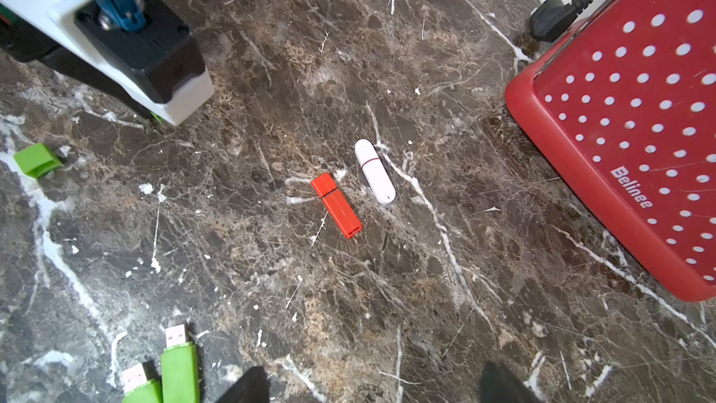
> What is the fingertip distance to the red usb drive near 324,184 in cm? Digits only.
16.7
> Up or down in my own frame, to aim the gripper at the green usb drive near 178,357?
down
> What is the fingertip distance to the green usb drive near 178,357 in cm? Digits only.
16.4
